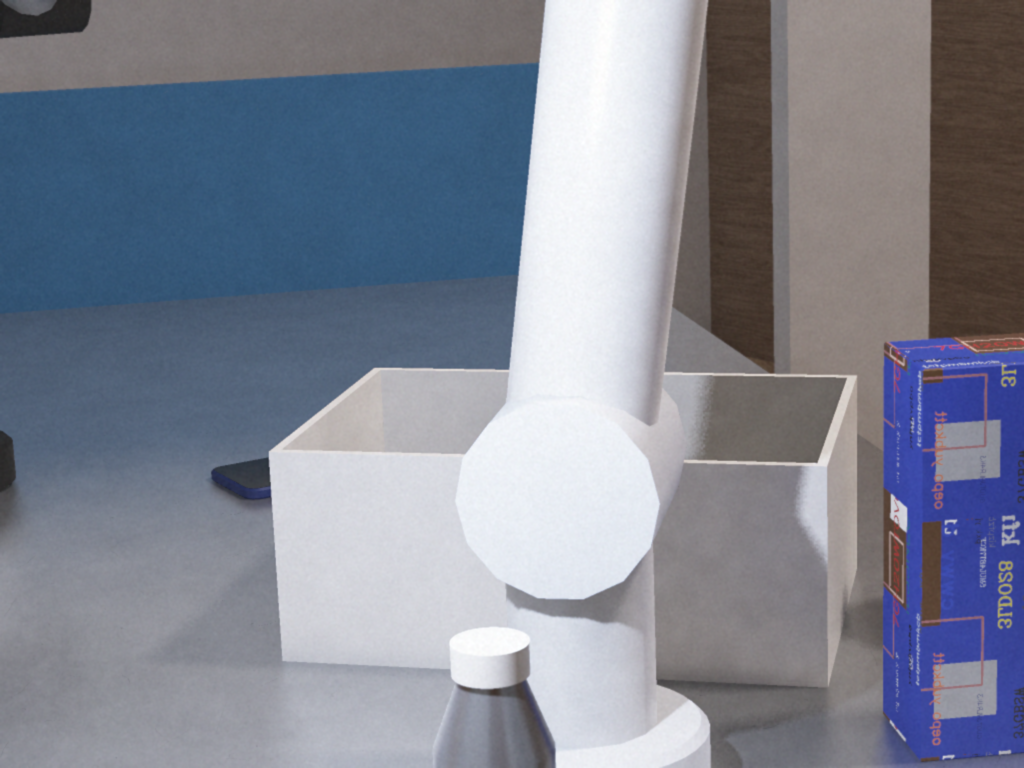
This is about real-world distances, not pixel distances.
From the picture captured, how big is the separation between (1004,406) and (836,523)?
0.187 m

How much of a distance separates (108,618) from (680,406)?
0.365m

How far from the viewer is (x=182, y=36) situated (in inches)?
180.32

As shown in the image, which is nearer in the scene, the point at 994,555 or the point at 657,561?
the point at 994,555

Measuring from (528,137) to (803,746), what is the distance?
51.17 inches

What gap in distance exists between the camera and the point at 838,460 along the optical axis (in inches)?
46.11

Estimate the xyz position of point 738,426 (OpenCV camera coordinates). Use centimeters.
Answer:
(13.7, 2.6, 131.0)

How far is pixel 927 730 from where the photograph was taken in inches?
40.54

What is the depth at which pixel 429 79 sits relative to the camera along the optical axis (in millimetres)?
2241

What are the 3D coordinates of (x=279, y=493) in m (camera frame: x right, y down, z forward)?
(-0.126, 0.059, 1.176)

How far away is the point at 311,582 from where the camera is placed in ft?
3.885

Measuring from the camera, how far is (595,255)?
0.922m

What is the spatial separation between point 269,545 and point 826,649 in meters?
0.428

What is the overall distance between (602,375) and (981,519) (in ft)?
0.673

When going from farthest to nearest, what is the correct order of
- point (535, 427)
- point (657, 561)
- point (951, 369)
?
point (657, 561) > point (951, 369) > point (535, 427)

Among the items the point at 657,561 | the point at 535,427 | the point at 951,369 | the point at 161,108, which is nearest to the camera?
the point at 535,427

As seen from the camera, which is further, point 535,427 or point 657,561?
point 657,561

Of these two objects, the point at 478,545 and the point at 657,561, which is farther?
the point at 657,561

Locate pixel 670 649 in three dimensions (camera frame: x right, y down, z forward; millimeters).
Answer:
(84, 140, 1146)

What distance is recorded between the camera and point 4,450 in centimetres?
155.1

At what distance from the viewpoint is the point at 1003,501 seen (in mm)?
1008

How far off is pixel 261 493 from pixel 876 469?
0.432 metres

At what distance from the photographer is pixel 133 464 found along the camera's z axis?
1.615 meters
